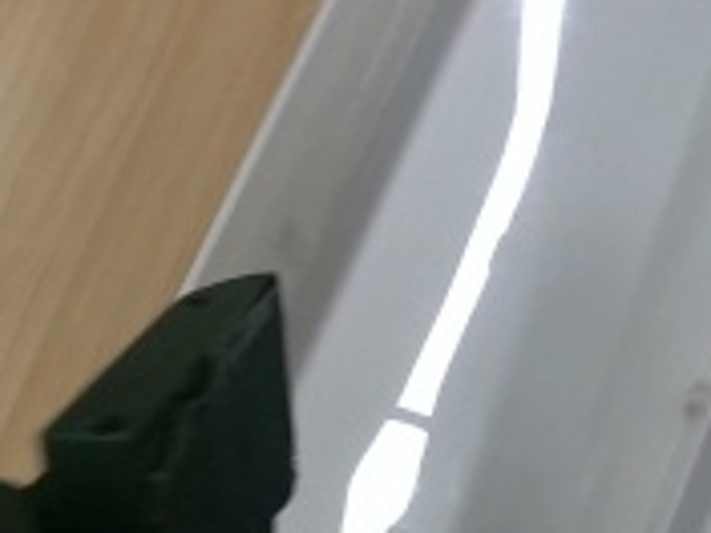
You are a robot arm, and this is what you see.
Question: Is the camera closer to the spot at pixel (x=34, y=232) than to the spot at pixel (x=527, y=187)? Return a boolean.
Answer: false

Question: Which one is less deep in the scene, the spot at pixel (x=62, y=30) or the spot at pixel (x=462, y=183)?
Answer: spot at pixel (x=462, y=183)

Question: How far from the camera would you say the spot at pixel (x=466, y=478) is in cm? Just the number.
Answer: 26.2

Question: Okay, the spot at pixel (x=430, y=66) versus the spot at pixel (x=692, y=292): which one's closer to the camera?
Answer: spot at pixel (x=692, y=292)

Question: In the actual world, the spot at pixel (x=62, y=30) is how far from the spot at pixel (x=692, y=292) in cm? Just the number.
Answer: 24.8

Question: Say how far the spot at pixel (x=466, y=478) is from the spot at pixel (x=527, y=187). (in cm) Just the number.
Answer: 9.6

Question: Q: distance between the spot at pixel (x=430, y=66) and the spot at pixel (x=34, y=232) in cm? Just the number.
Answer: 14.9

